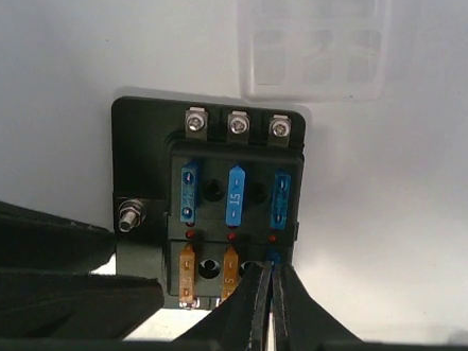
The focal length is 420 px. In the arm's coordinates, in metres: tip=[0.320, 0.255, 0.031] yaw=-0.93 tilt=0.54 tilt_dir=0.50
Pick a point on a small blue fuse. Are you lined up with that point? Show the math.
Small blue fuse: pixel (188, 171)
Spot straight below the gripper: (261, 260)
Error right in the picture: about -0.024 m
Error up in the picture: about 0.036 m
Picture right, in the arm's axes = (cos(yaw), sin(yaw)) = (cos(-0.93), sin(-0.93)) = (0.598, -0.802)
Picture up, in the arm's axes = (-sin(yaw), cos(yaw)) = (0.802, 0.598)
Move = error right * picture right + error up * picture up = -0.024 * (0.598, -0.802) + 0.036 * (0.802, 0.598) = (0.015, 0.041) m
Target = tip + move = (0.320, 0.255) + (0.015, 0.041) = (0.335, 0.296) m
Distance to move = sqrt(0.015^2 + 0.041^2) = 0.044 m
Lined up (within 0.02 m)? 0.044 >= 0.02, so no
